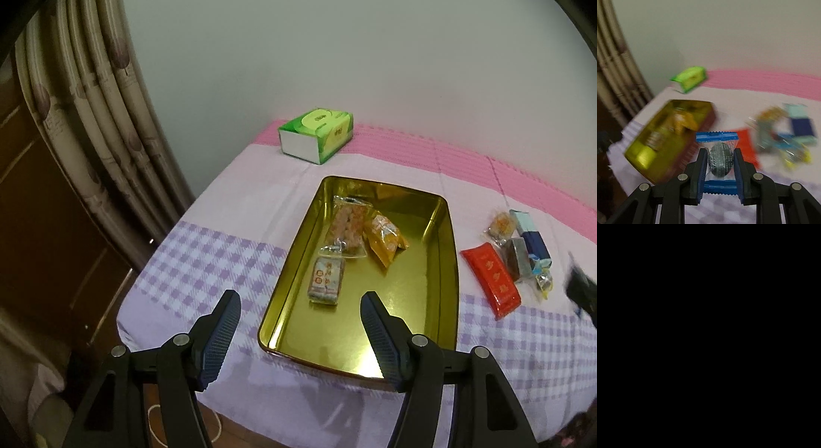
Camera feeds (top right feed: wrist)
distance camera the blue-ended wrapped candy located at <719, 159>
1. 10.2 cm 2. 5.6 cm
1
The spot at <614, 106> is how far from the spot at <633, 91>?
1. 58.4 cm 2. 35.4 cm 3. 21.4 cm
3
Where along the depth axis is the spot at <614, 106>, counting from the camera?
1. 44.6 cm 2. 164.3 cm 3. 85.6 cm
3
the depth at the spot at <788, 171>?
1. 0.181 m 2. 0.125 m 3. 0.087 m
1
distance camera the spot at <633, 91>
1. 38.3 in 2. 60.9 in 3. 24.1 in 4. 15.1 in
1
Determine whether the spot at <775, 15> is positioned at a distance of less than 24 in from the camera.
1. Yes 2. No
1
